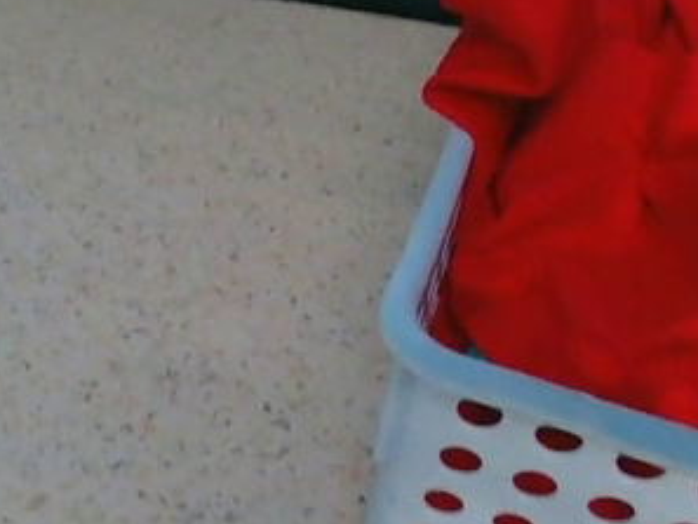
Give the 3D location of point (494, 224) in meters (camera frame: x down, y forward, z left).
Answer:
(-0.008, 0.222, -0.033)

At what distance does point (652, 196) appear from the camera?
0.707 ft

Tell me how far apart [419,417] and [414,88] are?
26.6 cm

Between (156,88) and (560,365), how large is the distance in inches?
9.79

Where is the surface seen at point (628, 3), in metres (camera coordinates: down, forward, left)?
(-0.063, 0.248, -0.068)

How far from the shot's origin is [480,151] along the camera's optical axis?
224 millimetres

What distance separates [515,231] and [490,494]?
6.3 cm

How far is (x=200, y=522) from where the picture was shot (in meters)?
0.22

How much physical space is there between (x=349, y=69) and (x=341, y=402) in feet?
0.68

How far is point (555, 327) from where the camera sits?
0.20m

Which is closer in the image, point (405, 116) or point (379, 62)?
point (405, 116)

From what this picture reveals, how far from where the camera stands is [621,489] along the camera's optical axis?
174 millimetres

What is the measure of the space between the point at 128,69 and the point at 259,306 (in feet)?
0.53

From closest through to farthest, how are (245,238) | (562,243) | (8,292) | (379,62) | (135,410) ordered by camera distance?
(562,243) < (135,410) < (8,292) < (245,238) < (379,62)

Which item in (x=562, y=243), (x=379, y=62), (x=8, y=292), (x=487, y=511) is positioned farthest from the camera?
(x=379, y=62)

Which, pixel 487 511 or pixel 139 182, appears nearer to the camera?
pixel 487 511

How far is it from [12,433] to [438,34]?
1.014ft

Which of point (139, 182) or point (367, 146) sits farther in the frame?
point (367, 146)

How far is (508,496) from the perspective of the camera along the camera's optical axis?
185mm

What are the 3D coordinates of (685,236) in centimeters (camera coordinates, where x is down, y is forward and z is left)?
(-0.5, 20.1, -6.8)

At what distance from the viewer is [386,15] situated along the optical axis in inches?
18.93

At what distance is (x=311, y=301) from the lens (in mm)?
298

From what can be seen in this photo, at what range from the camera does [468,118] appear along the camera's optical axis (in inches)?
8.88
